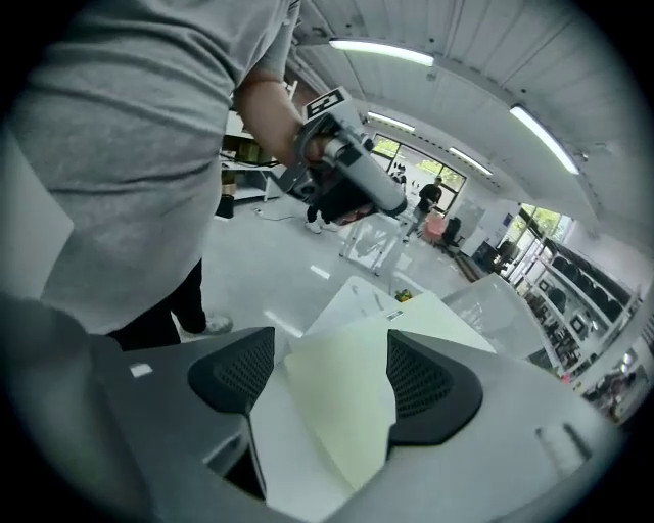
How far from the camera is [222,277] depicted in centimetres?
115.1

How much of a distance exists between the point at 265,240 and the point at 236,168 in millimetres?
1097

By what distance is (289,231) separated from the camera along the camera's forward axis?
6.888ft

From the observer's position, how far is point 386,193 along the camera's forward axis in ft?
0.50

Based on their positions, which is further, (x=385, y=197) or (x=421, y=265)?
(x=421, y=265)

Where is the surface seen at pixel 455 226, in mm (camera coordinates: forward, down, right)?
(3998, -924, 4092)

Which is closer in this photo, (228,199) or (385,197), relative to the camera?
(385,197)

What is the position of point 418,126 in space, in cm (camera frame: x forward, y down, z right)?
(281.4, -324.0, 230.3)

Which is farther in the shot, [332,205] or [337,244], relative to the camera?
[337,244]

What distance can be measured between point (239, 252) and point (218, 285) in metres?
0.46

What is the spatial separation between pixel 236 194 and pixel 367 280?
2.27 meters

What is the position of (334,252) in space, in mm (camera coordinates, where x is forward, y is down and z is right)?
(2024, -33, 108)

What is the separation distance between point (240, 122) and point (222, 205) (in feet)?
3.63

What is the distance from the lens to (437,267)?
304.5 centimetres

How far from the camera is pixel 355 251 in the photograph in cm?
217.9

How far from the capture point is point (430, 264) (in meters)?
3.00

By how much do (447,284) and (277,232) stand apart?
3.18 meters

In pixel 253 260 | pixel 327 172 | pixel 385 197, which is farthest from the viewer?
pixel 253 260

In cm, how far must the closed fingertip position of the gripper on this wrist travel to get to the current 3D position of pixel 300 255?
166.9

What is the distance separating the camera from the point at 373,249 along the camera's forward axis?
2.41 meters

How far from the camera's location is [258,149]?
2.12 metres

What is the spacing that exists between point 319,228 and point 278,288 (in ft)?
4.46

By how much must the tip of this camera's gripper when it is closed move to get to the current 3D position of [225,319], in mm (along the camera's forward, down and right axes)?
(770, 376, -670)

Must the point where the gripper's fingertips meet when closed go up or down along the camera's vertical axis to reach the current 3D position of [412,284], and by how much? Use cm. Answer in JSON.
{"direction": "down", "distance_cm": 11.2}

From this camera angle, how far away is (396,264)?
94.93 inches

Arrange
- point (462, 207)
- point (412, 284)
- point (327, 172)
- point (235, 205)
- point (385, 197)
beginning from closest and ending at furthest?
point (385, 197) < point (327, 172) < point (412, 284) < point (235, 205) < point (462, 207)

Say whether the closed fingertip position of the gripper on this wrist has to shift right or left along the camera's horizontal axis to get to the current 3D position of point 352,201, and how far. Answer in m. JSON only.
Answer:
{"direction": "right", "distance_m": 0.041}
